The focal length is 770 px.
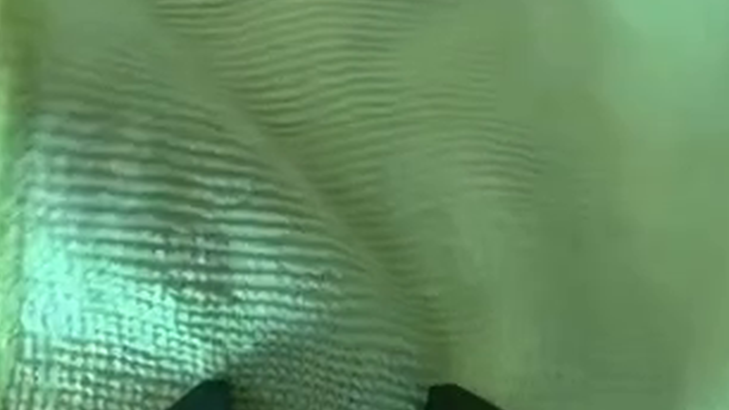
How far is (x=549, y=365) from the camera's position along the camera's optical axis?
4.64 inches

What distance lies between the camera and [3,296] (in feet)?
0.326

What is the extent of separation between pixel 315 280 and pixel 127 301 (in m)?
0.026

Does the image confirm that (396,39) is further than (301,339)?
Yes

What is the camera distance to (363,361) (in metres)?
0.104

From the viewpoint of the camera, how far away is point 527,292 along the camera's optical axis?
0.121m

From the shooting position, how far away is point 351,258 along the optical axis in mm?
109

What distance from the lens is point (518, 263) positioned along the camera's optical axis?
0.401 feet

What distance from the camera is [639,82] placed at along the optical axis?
144 millimetres

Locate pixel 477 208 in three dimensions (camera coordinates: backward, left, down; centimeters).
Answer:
(-12.3, -1.7, 0.1)

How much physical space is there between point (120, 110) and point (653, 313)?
88 mm

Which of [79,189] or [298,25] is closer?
[79,189]

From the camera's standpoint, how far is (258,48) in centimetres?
12.4

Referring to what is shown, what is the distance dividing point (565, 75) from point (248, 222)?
65 millimetres

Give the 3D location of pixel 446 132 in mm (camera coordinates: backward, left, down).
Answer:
(-126, -13, -11)

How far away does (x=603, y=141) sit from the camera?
0.449 ft

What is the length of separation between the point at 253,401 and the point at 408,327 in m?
0.024

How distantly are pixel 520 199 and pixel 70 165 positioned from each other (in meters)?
0.069

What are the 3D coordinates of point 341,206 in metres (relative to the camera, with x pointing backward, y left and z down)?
(-0.117, 0.004, 0.000)

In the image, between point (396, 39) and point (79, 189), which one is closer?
point (79, 189)
